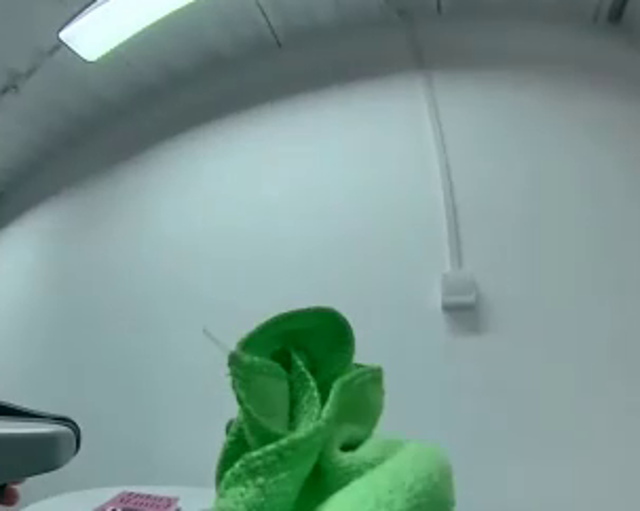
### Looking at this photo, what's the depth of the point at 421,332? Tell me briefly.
The depth at the point at 421,332 is 77.5 cm.

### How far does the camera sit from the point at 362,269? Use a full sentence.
The camera is separated from the point at 362,269 by 88.5 cm.

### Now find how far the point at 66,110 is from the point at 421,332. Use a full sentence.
Measured in 3D, the distance from the point at 421,332 to the point at 66,110 is 218.4 cm.

